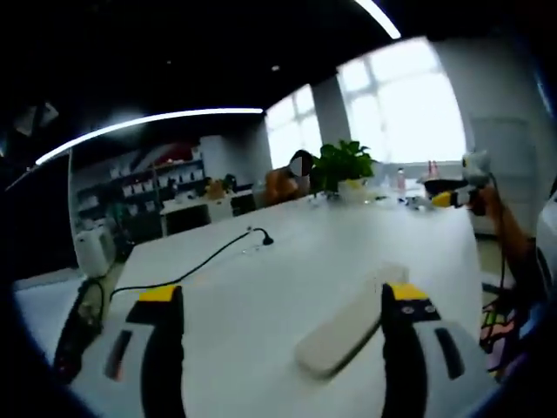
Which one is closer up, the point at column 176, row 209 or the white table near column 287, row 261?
the white table near column 287, row 261

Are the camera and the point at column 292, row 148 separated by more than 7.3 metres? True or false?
false

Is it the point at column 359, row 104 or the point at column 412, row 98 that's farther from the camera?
the point at column 359, row 104

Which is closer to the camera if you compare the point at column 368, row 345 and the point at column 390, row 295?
the point at column 390, row 295

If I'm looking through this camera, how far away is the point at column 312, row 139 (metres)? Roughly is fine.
~3.2 metres

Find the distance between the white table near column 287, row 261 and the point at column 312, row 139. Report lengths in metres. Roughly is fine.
~3.2 metres

